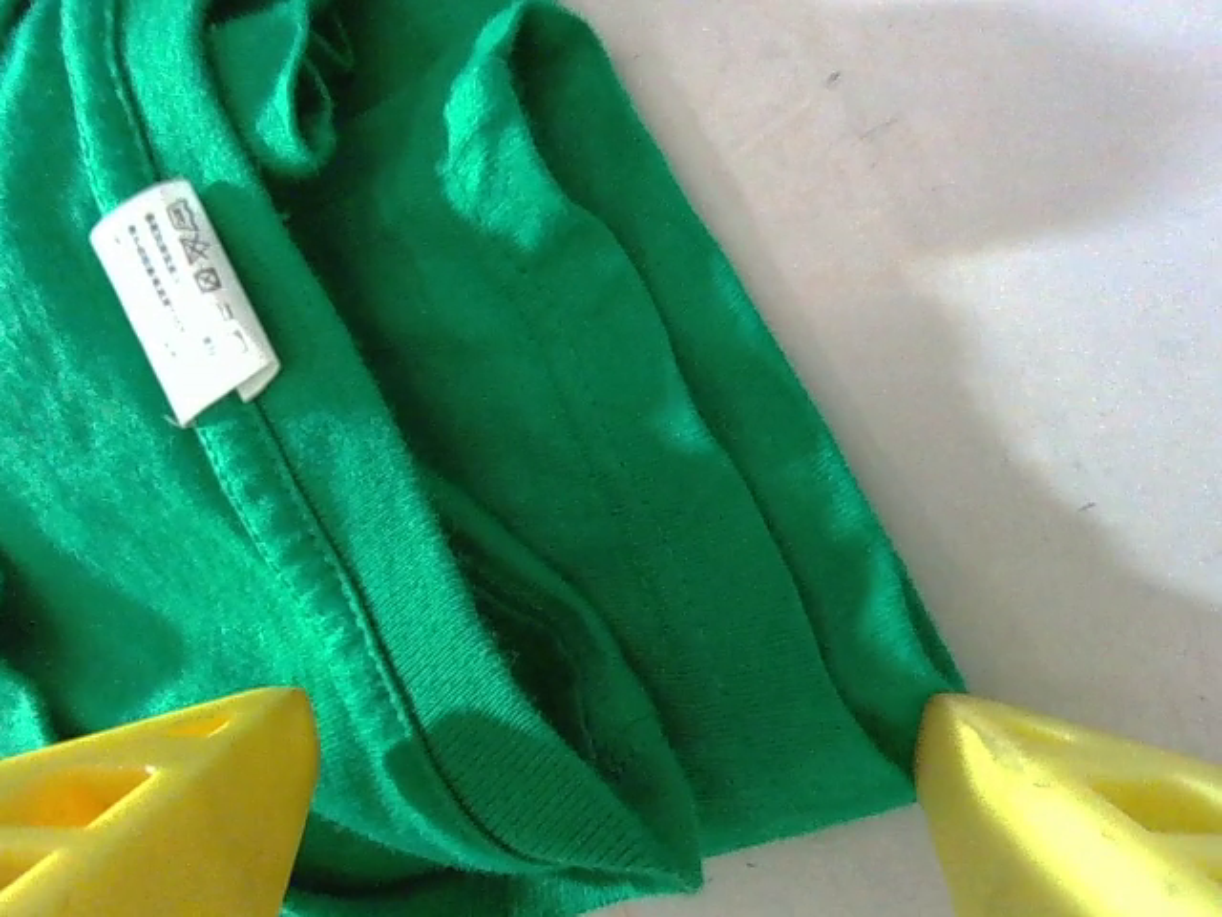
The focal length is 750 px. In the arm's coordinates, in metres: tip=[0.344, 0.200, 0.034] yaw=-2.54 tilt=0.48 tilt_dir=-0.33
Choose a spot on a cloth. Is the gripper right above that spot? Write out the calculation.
Cloth: at (537, 514)
Going straight down, the gripper lands at: (633, 704)
Gap right in the picture: about -0.015 m
Gap up in the picture: about 0.025 m
Picture right, in the arm's axes = (cos(yaw), sin(yaw)) = (cos(-2.54), sin(-2.54)) = (-0.824, -0.566)
Picture up, in the arm's axes = (-sin(yaw), cos(yaw)) = (0.566, -0.824)
Move = gap right * picture right + gap up * picture up = -0.015 * (-0.824, -0.566) + 0.025 * (0.566, -0.824) = (0.027, -0.012) m
New position = tip + move = (0.344, 0.200) + (0.027, -0.012) = (0.371, 0.188) m
Distance to move = sqrt(0.027^2 + (-0.012)^2) = 0.030 m
Lined up (within 0.02 m)? 0.030 >= 0.02, so no
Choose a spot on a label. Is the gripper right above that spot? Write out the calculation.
Label: at (159, 249)
Going straight down, the gripper lands at: (633, 704)
Gap right in the picture: about -0.064 m
Gap up in the picture: about 0.061 m
Picture right, in the arm's axes = (cos(yaw), sin(yaw)) = (cos(-2.54), sin(-2.54)) = (-0.824, -0.566)
Picture up, in the arm's axes = (-sin(yaw), cos(yaw)) = (0.566, -0.824)
Move = gap right * picture right + gap up * picture up = -0.064 * (-0.824, -0.566) + 0.061 * (0.566, -0.824) = (0.087, -0.014) m
New position = tip + move = (0.344, 0.200) + (0.087, -0.014) = (0.431, 0.186) m
Distance to move = sqrt(0.087^2 + (-0.014)^2) = 0.088 m
Lined up (within 0.02 m)? 0.088 >= 0.02, so no
